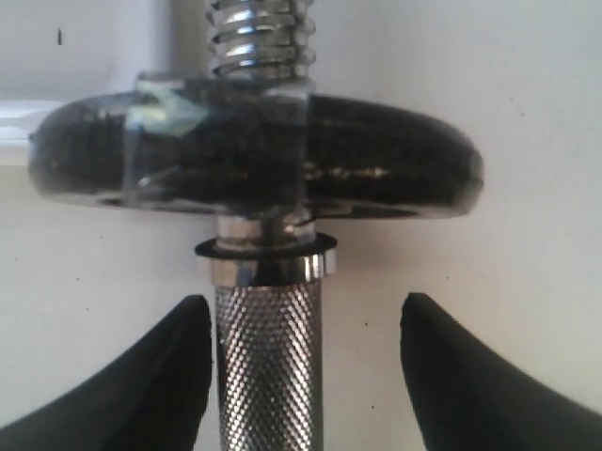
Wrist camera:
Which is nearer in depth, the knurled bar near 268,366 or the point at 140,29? knurled bar near 268,366
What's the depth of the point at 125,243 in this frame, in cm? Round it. 15
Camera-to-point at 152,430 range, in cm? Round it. 9
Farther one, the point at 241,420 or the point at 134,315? point at 134,315
